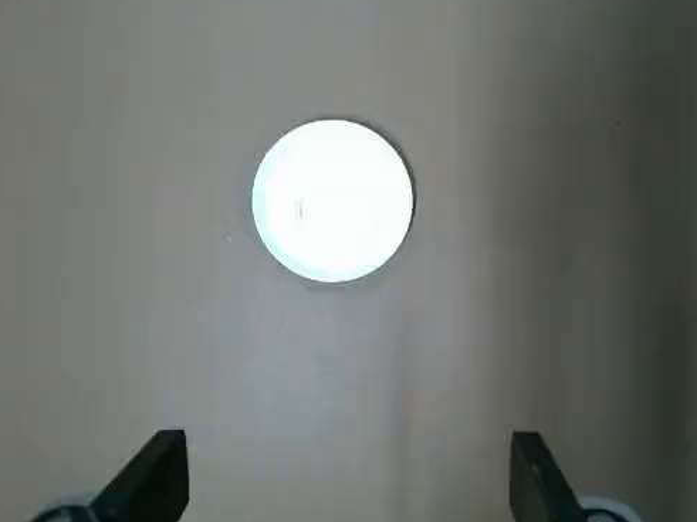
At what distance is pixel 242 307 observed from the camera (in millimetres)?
677

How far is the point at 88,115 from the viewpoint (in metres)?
0.68

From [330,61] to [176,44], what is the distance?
0.598 ft

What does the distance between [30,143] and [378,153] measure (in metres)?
0.42

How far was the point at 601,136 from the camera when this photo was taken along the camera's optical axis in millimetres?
617

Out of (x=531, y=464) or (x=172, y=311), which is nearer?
(x=531, y=464)

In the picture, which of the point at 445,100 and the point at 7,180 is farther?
the point at 7,180

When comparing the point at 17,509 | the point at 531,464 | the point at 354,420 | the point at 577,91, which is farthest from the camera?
the point at 17,509

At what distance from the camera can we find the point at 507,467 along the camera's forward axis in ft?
2.17

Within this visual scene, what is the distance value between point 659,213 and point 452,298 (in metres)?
0.26

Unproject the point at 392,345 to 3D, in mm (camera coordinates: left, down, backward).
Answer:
(-54, 102, -662)

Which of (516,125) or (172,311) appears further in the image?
(172,311)

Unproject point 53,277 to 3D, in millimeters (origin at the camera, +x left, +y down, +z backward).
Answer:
(362, 20, -697)

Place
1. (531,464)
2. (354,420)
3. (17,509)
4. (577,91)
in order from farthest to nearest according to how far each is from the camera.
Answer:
1. (17,509)
2. (354,420)
3. (577,91)
4. (531,464)

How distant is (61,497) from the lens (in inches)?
28.41

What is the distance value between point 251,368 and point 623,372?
44.8cm

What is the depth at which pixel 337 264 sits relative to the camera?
0.65 metres

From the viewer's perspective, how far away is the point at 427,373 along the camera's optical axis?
26.02 inches

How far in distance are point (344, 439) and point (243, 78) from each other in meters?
0.45

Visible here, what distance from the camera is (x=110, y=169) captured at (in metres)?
0.68

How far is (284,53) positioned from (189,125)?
0.14m

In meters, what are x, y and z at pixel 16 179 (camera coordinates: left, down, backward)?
(0.403, -0.099, -0.691)

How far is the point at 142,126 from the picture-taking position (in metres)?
0.67
